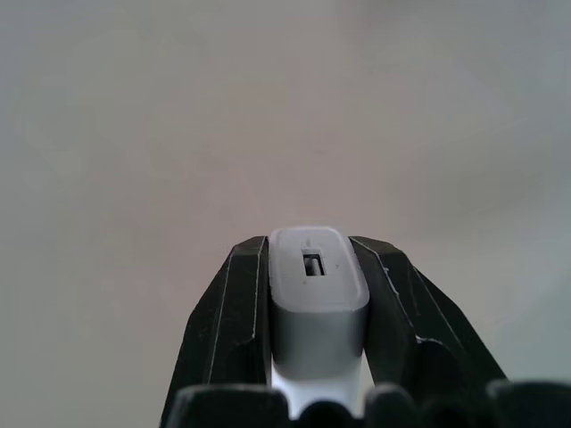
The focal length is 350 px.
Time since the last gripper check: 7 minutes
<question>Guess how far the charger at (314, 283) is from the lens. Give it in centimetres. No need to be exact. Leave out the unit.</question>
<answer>8</answer>
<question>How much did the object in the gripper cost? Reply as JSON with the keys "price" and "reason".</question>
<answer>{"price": null, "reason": "The photo doesn't show what the object cost."}</answer>
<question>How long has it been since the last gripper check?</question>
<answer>It has been 7 minutes since the last gripper check.</answer>
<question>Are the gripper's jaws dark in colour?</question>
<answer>Yes, they are dark.</answer>
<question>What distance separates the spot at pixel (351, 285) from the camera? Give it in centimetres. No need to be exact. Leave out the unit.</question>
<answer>8</answer>
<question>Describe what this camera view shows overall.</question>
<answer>A dark gripper reaches in from the bottom of the frame, with a light-coloured, rounded block between its two jaws. The block has a small rectangular opening on its end. Behind it is a plain, pale, blurry surface with nothing else clearly visible on it.</answer>
